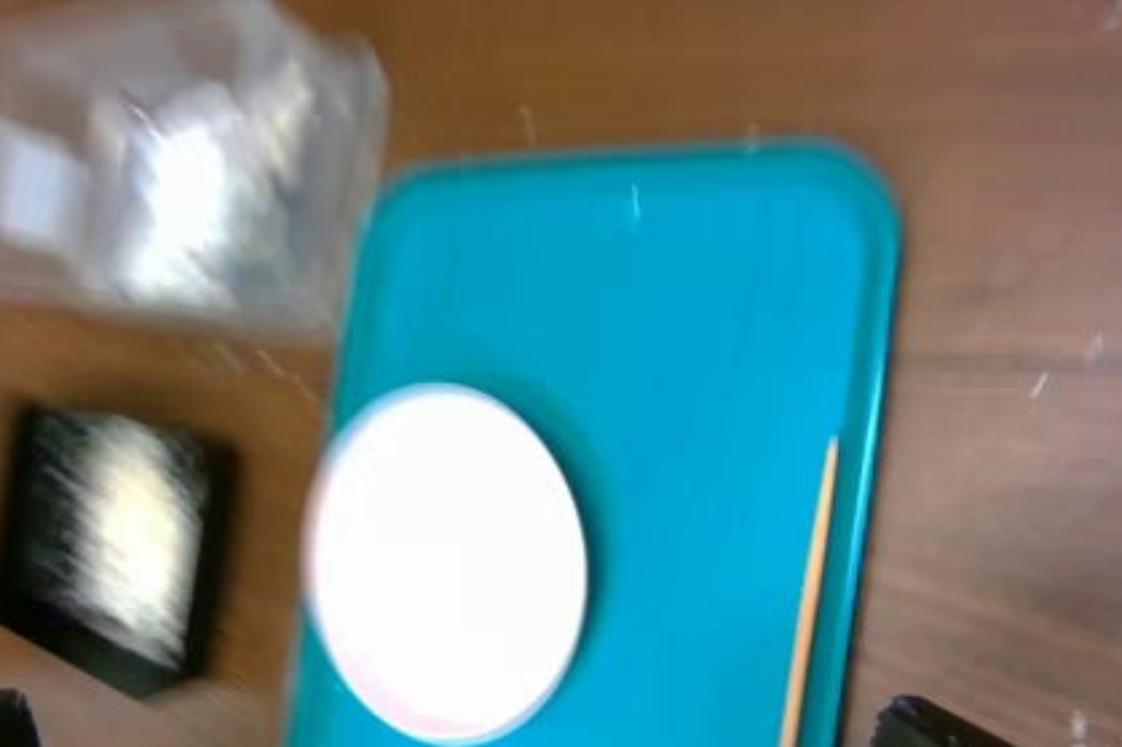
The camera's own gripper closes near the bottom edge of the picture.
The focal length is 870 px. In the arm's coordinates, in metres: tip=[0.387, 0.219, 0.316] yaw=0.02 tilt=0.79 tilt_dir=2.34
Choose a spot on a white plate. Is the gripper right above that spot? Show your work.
White plate: at (448, 566)
Spot straight below the gripper: (896, 584)
Error right in the picture ≈ -0.218 m
Error up in the picture ≈ 0.000 m
Picture right, in the arm's axes = (cos(yaw), sin(yaw)) = (cos(0.02), sin(0.02)) = (1.000, 0.020)
Picture up, in the arm's axes = (-sin(yaw), cos(yaw)) = (-0.020, 1.000)
Move = error right * picture right + error up * picture up = -0.218 * (1.000, 0.020) + 0.000 * (-0.020, 1.000) = (-0.218, -0.004) m
Target = tip + move = (0.387, 0.219) + (-0.218, -0.004) = (0.169, 0.215) m
Distance to move = sqrt((-0.218)^2 + (-0.004)^2) = 0.218 m
Lined up (within 0.02 m)? 0.218 >= 0.02, so no
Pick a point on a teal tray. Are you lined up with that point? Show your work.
Teal tray: at (678, 293)
Spot straight below the gripper: (896, 584)
Error right in the picture ≈ -0.087 m
Error up in the picture ≈ 0.134 m
Picture right, in the arm's axes = (cos(yaw), sin(yaw)) = (cos(0.02), sin(0.02)) = (1.000, 0.020)
Picture up, in the arm's axes = (-sin(yaw), cos(yaw)) = (-0.020, 1.000)
Move = error right * picture right + error up * picture up = -0.087 * (1.000, 0.020) + 0.134 * (-0.020, 1.000) = (-0.090, 0.132) m
Target = tip + move = (0.387, 0.219) + (-0.090, 0.132) = (0.297, 0.351) m
Distance to move = sqrt((-0.090)^2 + 0.132^2) = 0.160 m
Lined up (within 0.02 m)? 0.160 >= 0.02, so no
